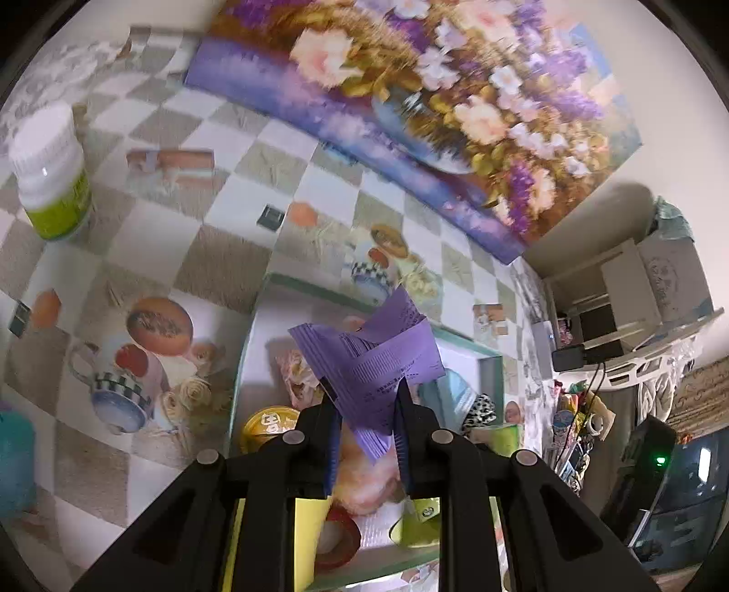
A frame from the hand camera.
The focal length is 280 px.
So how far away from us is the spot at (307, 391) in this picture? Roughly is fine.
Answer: Around 181 mm.
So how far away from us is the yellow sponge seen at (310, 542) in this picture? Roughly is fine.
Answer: Around 127 mm.
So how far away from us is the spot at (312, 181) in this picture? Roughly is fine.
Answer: Around 269 mm.
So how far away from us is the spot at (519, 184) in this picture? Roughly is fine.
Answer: Around 339 mm.
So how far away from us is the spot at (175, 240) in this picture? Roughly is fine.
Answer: Around 177 mm.
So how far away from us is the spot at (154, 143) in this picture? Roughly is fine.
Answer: Around 175 mm.
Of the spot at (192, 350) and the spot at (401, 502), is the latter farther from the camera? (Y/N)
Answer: Y
